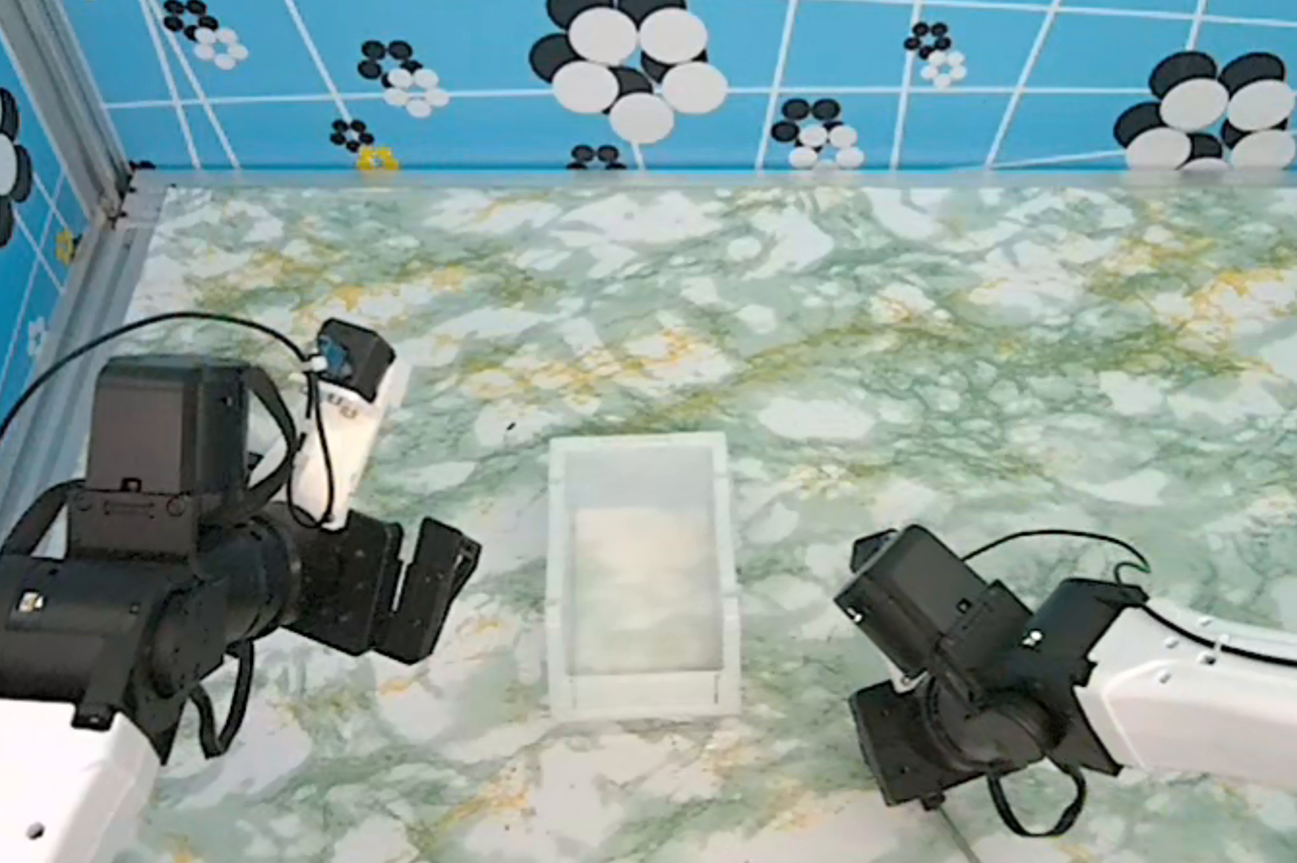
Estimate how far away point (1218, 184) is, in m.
1.25
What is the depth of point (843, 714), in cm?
92.5
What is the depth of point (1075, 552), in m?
0.99
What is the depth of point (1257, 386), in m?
1.09
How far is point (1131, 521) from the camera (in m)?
1.02
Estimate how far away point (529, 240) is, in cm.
118.6
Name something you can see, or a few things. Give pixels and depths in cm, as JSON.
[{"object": "white translucent plastic bin", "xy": [645, 583], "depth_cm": 98.2}]
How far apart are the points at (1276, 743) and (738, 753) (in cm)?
42.1
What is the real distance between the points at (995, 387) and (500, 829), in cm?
48.6
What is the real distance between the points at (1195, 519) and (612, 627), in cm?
42.2
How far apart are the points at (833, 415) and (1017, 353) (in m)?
0.16
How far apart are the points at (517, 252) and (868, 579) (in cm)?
53.8
